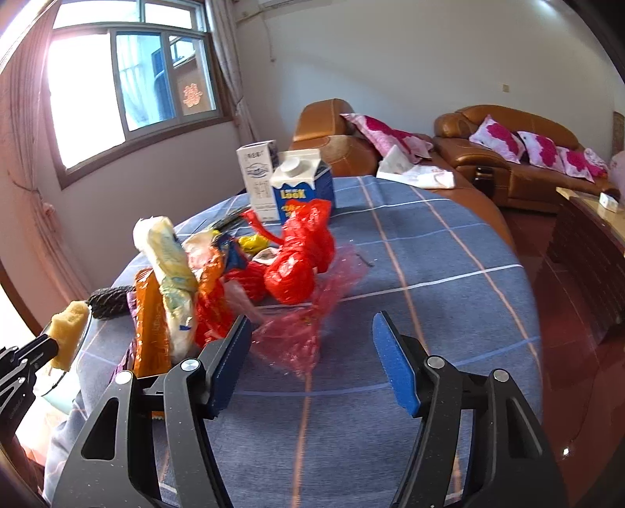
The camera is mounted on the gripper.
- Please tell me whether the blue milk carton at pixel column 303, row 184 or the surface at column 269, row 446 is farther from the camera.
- The blue milk carton at pixel column 303, row 184.
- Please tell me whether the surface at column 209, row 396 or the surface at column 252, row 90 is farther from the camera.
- The surface at column 252, row 90.
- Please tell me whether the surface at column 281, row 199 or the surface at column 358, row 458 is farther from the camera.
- The surface at column 281, row 199.
